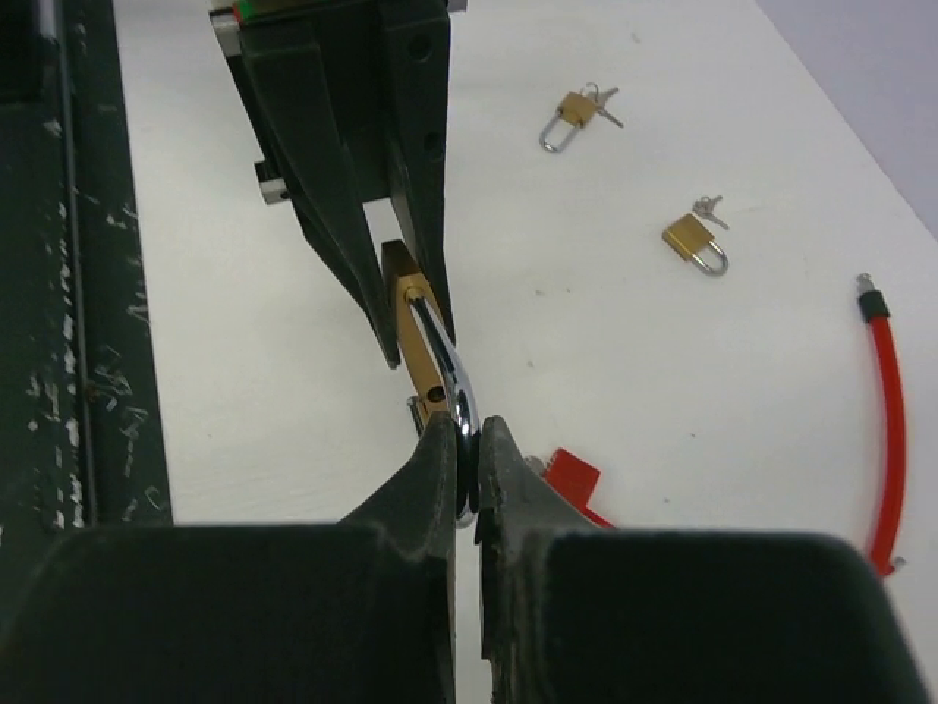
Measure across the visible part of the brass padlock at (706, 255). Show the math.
Actual size ≈ 6.0 cm
Edge pixels: (674, 223), (725, 274)
Size in pixels = √((725 − 674)² + (274 − 223)²) = 72 px
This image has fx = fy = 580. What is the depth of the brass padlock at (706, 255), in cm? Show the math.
Distance = focal length × actual size ÷ size in pixels = 580 × 6.0 ÷ 72 = 48.3 cm
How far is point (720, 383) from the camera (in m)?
0.433
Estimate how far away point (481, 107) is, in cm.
51.6
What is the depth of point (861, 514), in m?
0.407
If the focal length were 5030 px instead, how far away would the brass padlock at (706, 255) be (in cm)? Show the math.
Distance = focal length × actual size ÷ size in pixels = 5030 × 6.0 ÷ 72 = 419.2 cm
